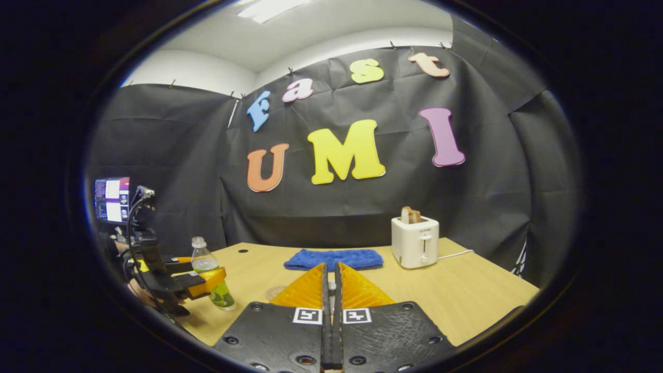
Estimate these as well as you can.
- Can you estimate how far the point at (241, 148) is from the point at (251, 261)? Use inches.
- 33.2 inches or so.
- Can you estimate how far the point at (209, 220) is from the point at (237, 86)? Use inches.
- 66.6 inches or so.
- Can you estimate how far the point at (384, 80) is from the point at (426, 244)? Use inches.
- 37.0 inches or so.
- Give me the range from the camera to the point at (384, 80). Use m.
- Estimated at 0.719 metres.
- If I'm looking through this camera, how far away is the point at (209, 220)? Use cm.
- Around 82.7 centimetres.
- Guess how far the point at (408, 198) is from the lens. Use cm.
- The point at (408, 198) sits about 61.0 centimetres away.
